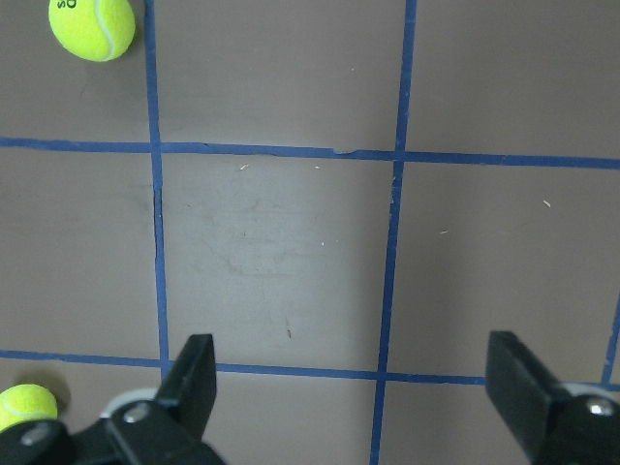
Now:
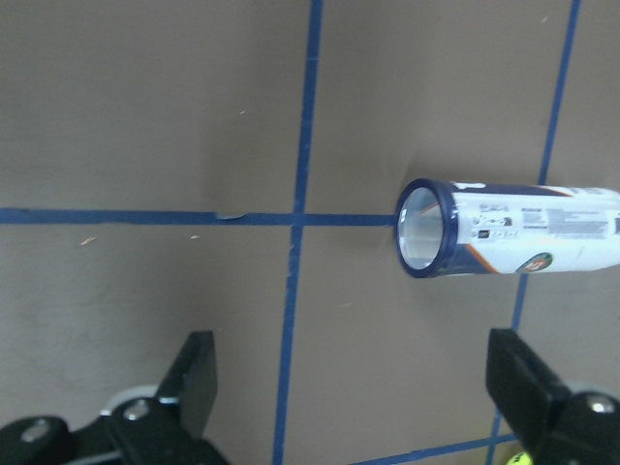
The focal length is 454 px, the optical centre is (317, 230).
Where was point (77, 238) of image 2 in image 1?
[238, 165]
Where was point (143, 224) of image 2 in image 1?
[282, 156]
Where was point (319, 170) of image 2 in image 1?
[417, 114]
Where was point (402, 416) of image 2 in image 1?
hidden
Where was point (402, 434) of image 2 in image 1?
hidden
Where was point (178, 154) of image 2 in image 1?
[307, 103]
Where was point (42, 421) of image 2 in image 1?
on the gripper
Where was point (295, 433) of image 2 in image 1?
[394, 337]
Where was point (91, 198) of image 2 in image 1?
[248, 136]
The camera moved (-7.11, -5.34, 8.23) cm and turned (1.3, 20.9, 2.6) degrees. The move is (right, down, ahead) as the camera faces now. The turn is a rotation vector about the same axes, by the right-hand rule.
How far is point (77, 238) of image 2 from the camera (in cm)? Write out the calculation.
In image 1: (238, 165)
Lens distortion: small
Without the rotation = (238, 165) rotated by (-1.3, -20.9, -2.6) degrees = (44, 175)
Shift in y = 175 - 238 = -63 px
Pixels from centre = 175 - 230 = -55 px
Depth = (focal length · move down - pixels from centre · move ahead) / shift = (454 · (-5.34) - (-55) · 8.23) / (-63) = (-2424.36 - (-452.65)) / (-63) = -1971.71 / (-63) = 31.3 cm
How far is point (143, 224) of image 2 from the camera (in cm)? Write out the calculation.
In image 1: (282, 156)
Lens distortion: small
Without the rotation = (282, 156) rotated by (-1.3, -20.9, -2.6) degrees = (99, 165)
Shift in y = 165 - 224 = -59 px
Pixels from centre = 165 - 230 = -65 px
Depth = (focal length · move down - pixels from centre · move ahead) / shift = (454 · (-5.34) - (-65) · 8.23) / (-59) = (-2424.36 - (-534.95)) / (-59) = -1889.41 / (-59) = 32.0 cm
